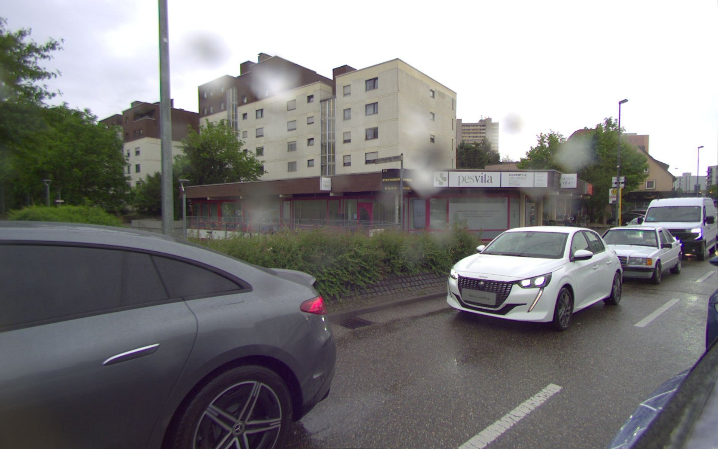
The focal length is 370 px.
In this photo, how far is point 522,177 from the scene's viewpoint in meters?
20.7

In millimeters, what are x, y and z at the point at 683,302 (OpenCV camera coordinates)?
(6001, 1436, 6775)

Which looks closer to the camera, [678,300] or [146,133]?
[678,300]

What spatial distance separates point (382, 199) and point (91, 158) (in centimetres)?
2926

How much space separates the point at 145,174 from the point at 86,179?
1805 cm

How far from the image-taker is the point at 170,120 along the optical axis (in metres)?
5.85

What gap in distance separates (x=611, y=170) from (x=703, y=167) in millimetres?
23933

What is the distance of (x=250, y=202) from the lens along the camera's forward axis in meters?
32.0

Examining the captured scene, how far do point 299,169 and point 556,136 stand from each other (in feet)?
104

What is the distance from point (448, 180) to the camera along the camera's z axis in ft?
66.5

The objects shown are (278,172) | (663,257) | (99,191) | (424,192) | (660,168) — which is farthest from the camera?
(660,168)

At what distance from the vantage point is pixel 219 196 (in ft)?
115

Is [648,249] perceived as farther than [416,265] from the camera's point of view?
Yes

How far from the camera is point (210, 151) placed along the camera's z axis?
132 ft

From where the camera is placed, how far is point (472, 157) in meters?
66.8

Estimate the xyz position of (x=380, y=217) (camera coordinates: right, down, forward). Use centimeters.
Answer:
(168, -20, 2385)

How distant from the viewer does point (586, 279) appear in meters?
5.59

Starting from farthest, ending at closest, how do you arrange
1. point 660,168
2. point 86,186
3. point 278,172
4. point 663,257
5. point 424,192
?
point 660,168 → point 278,172 → point 86,186 → point 424,192 → point 663,257

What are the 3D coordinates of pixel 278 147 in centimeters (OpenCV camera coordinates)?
(-1081, -997, 5282)

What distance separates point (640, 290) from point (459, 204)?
45.2 ft

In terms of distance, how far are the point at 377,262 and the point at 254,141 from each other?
52.7 m

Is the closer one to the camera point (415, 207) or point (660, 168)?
point (415, 207)

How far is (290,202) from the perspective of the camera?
29058 millimetres
